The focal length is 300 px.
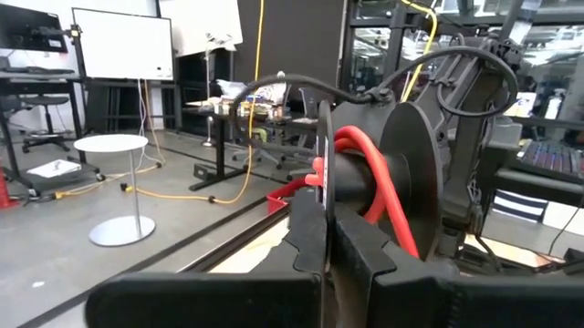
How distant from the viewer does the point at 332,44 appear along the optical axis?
3339 mm

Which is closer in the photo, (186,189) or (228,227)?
(228,227)

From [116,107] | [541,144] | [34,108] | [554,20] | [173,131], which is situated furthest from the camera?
[173,131]

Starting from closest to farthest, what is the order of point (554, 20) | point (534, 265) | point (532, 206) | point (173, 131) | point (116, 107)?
point (534, 265)
point (532, 206)
point (554, 20)
point (116, 107)
point (173, 131)

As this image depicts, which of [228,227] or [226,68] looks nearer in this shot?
[228,227]

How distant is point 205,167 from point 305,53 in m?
1.777

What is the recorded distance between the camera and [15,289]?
154.4 centimetres

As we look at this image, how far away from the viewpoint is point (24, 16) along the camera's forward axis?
2.365 metres

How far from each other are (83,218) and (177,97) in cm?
323.6

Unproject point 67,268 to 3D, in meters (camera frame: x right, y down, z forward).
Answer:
(-1.348, 0.601, 1.730)

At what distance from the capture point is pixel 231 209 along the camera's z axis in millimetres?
2664

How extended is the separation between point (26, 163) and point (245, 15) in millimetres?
2952

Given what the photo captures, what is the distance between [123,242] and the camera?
198.1 cm

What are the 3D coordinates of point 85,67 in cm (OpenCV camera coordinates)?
(-195.5, -92.7, 272.8)

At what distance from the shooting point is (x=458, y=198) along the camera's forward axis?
528mm

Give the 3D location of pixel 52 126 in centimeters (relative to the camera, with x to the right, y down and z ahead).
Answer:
(-302.5, -51.0, 364.8)

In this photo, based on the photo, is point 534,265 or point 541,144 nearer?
point 534,265

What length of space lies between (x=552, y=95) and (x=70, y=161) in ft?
16.882

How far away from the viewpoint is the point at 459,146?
19.53 inches

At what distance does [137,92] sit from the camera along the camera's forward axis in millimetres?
4666

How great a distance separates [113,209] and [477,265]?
104.97 inches

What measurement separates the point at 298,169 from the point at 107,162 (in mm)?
2322

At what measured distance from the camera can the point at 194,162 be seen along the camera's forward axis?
3902 mm
